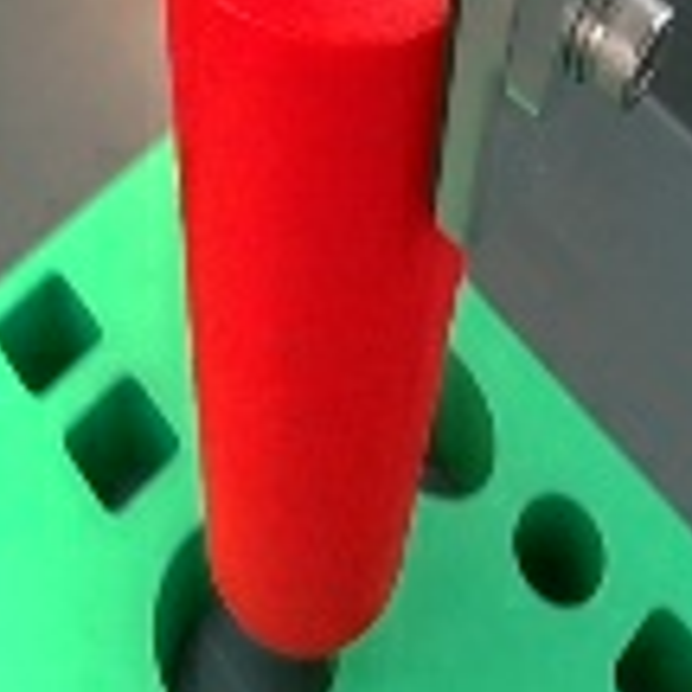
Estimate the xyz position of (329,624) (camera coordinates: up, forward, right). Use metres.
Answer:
(-0.046, 0.226, -0.004)

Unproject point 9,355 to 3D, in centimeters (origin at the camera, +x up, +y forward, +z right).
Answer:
(-0.2, 32.3, -11.0)

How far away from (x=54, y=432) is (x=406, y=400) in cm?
15.6

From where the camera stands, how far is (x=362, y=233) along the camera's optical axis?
14.0 cm

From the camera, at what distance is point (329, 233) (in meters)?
0.139

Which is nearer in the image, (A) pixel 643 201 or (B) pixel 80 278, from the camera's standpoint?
(B) pixel 80 278

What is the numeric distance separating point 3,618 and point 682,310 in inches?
10.28

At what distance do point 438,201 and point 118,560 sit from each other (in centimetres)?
17.5

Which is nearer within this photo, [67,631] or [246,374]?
[246,374]

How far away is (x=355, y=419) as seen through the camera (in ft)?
0.561

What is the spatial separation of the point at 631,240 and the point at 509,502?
140mm

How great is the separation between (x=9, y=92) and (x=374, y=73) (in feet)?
1.086

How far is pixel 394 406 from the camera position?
17.4cm

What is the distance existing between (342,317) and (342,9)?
4.2 cm

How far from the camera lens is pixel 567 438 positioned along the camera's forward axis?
310mm

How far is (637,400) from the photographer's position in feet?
1.231

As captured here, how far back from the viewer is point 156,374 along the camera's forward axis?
0.307 meters

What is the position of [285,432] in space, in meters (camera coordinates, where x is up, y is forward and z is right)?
(-0.011, 0.172, -0.011)

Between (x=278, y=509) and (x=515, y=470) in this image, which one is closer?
(x=278, y=509)

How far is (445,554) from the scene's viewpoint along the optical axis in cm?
29.2

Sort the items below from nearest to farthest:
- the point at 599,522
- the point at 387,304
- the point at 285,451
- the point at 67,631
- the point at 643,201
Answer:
the point at 387,304 → the point at 285,451 → the point at 67,631 → the point at 599,522 → the point at 643,201

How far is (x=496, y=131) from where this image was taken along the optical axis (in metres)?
0.124

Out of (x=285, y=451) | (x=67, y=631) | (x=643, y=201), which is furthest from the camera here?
(x=643, y=201)
